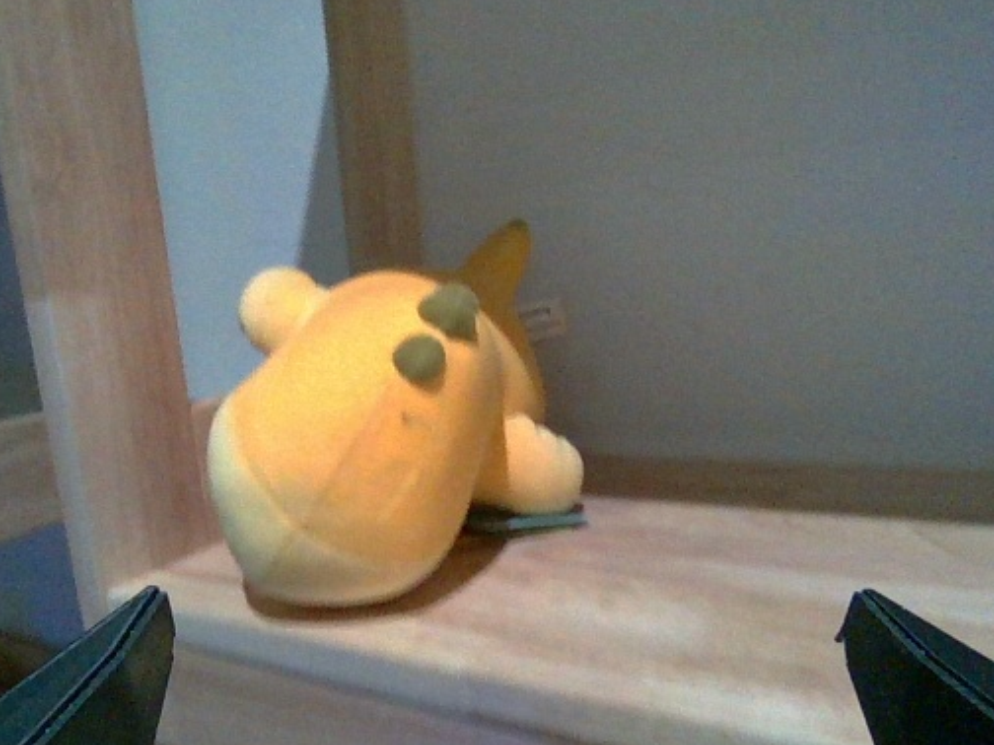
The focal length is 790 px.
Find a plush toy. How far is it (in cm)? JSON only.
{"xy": [389, 414], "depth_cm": 26.6}
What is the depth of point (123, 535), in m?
0.34
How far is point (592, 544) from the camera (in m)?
0.34
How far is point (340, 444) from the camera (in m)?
0.26
